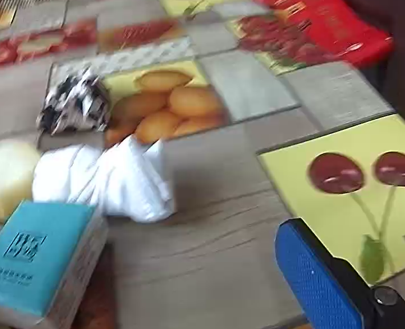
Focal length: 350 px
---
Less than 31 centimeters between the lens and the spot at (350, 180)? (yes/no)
Yes

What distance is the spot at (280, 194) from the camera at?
Approximately 21.4 centimeters

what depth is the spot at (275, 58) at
Approximately 33.2 centimeters

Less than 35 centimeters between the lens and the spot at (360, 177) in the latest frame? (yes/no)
Yes

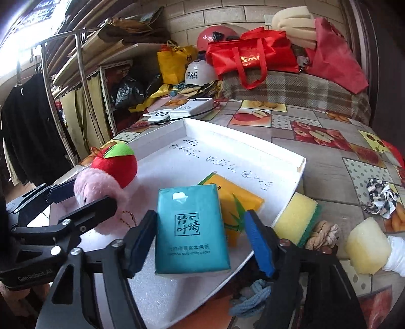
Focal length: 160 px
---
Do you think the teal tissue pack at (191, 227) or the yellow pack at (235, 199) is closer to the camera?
The teal tissue pack

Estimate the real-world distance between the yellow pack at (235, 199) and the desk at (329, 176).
Approximately 17.8 centimeters

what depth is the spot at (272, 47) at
Approximately 42.2 centimeters

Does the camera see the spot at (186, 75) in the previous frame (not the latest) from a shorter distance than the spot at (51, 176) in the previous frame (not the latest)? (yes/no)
No

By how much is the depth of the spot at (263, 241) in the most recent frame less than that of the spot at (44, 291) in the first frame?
5.8 centimeters

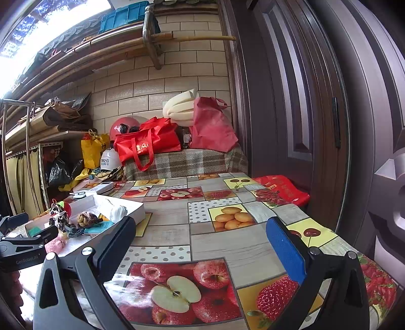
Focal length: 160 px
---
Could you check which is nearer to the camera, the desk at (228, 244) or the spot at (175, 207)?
The desk at (228, 244)

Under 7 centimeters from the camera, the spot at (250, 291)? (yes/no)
No

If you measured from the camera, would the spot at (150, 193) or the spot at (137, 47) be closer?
The spot at (150, 193)

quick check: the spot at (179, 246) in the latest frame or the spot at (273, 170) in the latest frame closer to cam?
The spot at (179, 246) in the latest frame

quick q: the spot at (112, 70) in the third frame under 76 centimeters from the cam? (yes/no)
No

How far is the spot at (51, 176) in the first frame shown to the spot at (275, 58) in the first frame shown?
Approximately 23.9 centimeters

